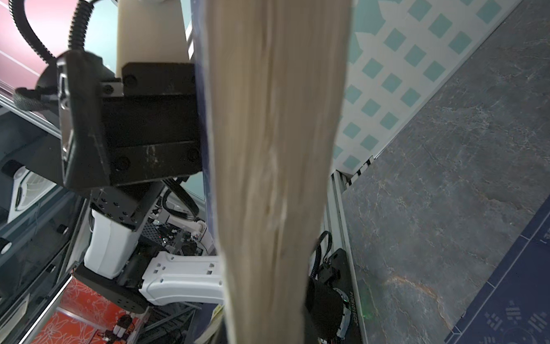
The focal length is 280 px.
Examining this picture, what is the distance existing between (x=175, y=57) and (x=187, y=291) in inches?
13.90

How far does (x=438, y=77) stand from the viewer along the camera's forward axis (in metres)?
0.533

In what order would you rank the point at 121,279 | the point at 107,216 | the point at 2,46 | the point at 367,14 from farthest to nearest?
the point at 2,46
the point at 367,14
the point at 121,279
the point at 107,216

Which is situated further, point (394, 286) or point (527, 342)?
point (394, 286)

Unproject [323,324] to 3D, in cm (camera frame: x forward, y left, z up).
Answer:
(38.3, -6.1, -18.2)

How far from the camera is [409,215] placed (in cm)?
39.9

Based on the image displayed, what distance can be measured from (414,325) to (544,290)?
5.05 inches

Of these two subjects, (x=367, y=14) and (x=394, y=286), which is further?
(x=367, y=14)

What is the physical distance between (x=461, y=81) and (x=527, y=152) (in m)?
0.173

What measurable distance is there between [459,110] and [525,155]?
12.6cm

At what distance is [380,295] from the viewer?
38.4 centimetres

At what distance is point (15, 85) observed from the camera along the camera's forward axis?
2.037 ft

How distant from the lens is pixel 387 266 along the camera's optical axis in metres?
0.394

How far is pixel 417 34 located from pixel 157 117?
51.3 centimetres

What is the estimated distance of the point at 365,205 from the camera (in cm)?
50.4

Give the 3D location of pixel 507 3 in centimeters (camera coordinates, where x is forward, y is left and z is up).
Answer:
(46.0, -40.2, 27.3)

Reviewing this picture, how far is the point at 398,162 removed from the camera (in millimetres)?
473

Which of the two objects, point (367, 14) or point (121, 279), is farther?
point (367, 14)

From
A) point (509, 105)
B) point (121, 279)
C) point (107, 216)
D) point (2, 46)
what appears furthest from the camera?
point (2, 46)

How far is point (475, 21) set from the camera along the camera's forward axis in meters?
0.477

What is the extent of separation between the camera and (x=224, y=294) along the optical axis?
6.1 centimetres

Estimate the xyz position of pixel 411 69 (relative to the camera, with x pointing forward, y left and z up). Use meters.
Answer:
(0.530, -0.267, 0.189)

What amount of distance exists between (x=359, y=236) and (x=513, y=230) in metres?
0.221
